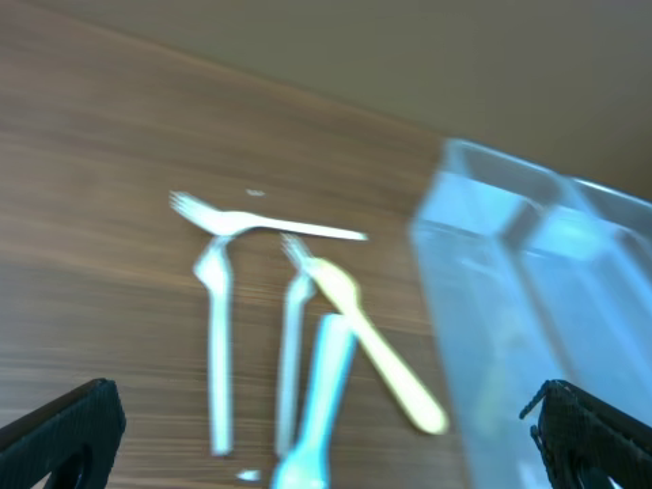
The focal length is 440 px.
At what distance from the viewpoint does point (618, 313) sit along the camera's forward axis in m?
0.463

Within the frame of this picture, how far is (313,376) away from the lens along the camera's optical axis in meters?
0.286

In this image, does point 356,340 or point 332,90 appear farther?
point 332,90

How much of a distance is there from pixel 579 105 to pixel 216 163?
53.7cm

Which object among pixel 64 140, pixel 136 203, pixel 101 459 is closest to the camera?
pixel 101 459

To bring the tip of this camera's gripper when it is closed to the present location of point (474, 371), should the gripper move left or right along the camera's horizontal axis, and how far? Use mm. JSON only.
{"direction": "right", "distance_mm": 113}

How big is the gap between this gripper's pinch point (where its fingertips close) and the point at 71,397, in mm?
50

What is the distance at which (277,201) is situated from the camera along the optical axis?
0.404 metres

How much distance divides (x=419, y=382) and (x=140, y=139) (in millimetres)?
318

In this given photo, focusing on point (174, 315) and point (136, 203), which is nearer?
point (174, 315)

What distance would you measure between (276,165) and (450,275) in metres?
0.202

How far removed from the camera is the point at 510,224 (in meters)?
0.454

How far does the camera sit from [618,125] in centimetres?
66.3

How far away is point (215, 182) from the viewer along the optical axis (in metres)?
0.394

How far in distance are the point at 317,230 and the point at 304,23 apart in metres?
0.296

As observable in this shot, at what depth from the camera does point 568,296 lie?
45.2cm

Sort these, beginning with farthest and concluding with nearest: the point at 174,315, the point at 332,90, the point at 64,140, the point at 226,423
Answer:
the point at 332,90, the point at 64,140, the point at 174,315, the point at 226,423

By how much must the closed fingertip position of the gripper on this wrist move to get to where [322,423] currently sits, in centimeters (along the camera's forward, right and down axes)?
(16.7, -0.3, 7.3)

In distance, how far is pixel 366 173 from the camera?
0.495 m

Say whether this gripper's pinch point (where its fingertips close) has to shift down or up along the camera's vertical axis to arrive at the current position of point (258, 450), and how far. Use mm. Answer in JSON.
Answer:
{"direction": "down", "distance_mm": 79}

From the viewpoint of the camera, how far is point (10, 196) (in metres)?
0.308

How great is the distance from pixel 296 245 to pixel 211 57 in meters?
0.327

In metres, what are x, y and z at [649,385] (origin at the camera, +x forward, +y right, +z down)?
(0.394, 0.296, 0.129)

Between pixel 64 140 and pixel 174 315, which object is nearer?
pixel 174 315

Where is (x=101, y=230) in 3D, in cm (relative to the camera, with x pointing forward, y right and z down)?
(31.3, -15.9, -1.0)

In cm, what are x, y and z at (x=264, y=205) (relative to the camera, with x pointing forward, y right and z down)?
(39.5, -5.5, -3.5)

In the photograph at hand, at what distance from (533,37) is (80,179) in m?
0.552
